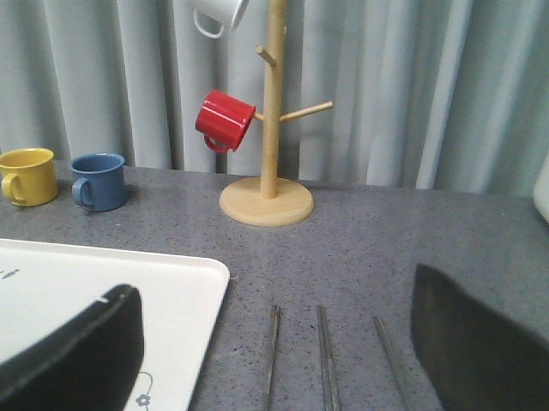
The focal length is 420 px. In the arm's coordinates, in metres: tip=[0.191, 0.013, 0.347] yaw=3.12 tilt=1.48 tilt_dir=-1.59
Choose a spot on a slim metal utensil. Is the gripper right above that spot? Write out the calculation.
Slim metal utensil: pixel (275, 312)
Where the gripper would land: below the picture
Offset right in the picture ≈ -0.006 m
Offset up in the picture ≈ 0.264 m
Picture right, in the arm's axes = (cos(yaw), sin(yaw)) = (cos(3.12), sin(3.12)) = (-1.000, 0.022)
Picture up, in the arm's axes = (-sin(yaw), cos(yaw)) = (-0.022, -1.000)
Move = offset right × picture right + offset up × picture up = -0.006 × (-1.000, 0.022) + 0.264 × (-0.022, -1.000) = (0.000, -0.264) m
New position = tip + move = (0.191, 0.013) + (0.000, -0.264) = (0.191, -0.251) m
Distance to move = √(0.000² + (-0.264)²) = 0.264 m
Lined up (within 0.02 m)? 0.264 ≥ 0.02, so no
